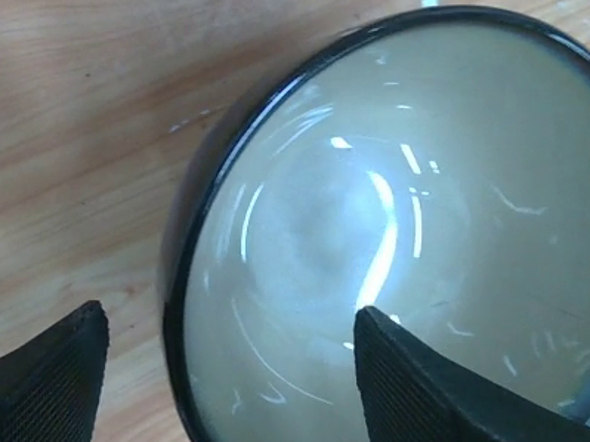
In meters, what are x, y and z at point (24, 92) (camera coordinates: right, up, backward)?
(-0.070, 0.033, -0.160)

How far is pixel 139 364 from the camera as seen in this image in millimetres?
190

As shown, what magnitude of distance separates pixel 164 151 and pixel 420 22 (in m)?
0.082

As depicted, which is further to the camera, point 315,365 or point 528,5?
point 528,5

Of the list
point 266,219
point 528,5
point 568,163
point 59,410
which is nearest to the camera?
point 59,410

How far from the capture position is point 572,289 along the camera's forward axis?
6.98 inches

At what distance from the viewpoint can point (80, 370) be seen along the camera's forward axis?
0.398 ft

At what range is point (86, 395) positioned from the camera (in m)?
0.125

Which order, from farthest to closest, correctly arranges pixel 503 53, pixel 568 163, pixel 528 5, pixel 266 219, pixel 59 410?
pixel 528 5, pixel 266 219, pixel 568 163, pixel 503 53, pixel 59 410

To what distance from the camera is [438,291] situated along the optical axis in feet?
0.647

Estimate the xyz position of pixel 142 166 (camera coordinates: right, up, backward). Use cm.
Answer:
(-4.3, 1.5, -17.6)

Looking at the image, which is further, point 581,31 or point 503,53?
point 581,31

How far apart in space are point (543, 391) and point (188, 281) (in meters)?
0.109

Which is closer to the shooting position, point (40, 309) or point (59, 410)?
point (59, 410)

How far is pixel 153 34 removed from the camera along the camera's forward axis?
0.170m

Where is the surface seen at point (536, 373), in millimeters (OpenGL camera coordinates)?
(65, -42, -180)

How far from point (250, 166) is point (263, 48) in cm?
3.6

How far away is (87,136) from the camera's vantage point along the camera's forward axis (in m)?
0.169

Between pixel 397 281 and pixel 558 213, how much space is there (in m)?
0.051

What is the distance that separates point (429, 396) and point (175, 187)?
10.7cm

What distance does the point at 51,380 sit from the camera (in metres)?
0.102

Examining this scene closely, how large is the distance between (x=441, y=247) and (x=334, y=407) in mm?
56

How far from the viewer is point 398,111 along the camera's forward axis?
17.0cm
